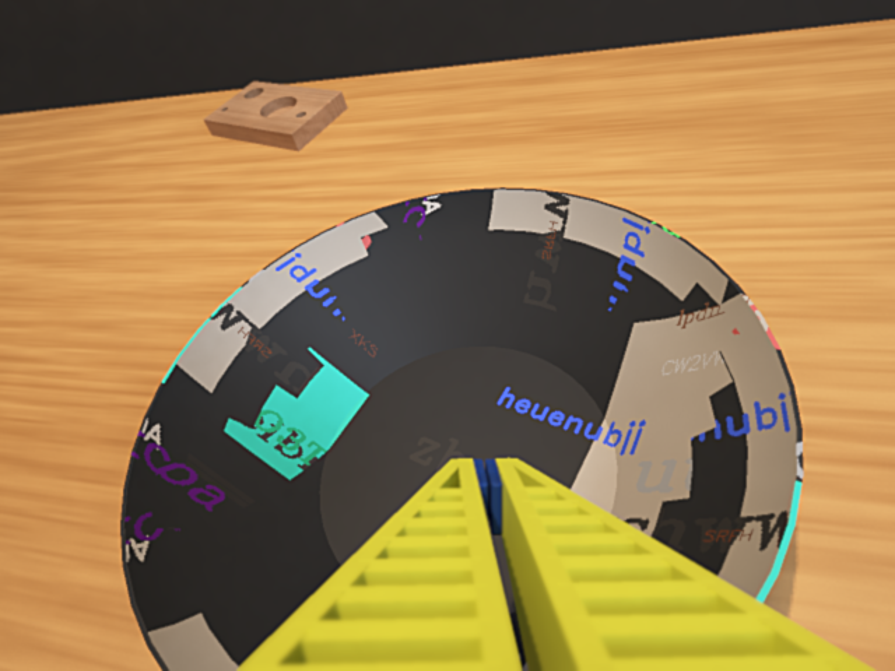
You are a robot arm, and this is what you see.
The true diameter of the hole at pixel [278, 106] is 0.028 m.
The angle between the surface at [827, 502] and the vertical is 90 degrees.
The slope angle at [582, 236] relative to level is 53 degrees.
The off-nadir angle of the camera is 42 degrees.
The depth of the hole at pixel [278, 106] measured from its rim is 0.008 m.
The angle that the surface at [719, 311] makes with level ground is 55 degrees.
